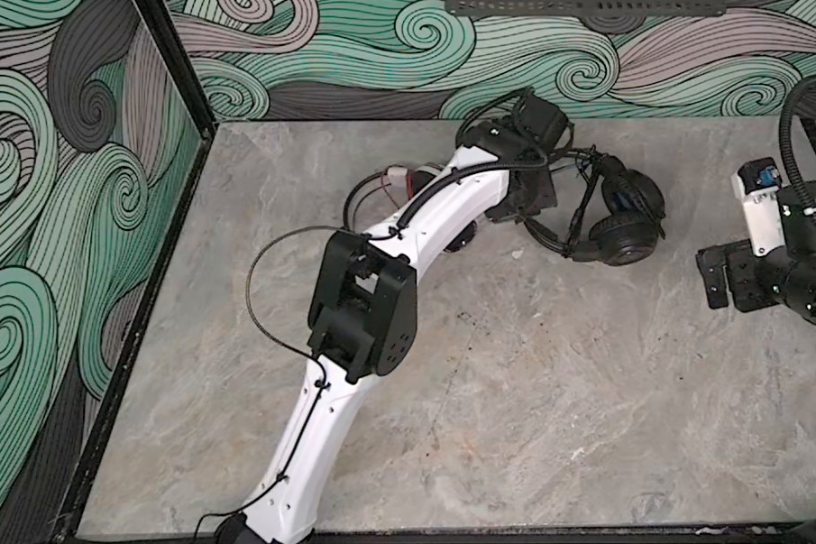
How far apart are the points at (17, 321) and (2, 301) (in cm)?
3.9
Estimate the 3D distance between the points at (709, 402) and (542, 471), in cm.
25.0
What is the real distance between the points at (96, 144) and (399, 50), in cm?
50.2
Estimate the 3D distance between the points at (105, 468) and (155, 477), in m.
0.074
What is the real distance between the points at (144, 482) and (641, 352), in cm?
68.2
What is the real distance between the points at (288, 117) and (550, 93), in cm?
51.2
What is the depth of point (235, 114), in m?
1.282
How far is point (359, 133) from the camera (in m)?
1.243
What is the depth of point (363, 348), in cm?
61.6
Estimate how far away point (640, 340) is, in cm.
95.9
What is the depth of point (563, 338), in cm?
95.9
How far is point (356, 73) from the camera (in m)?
1.255
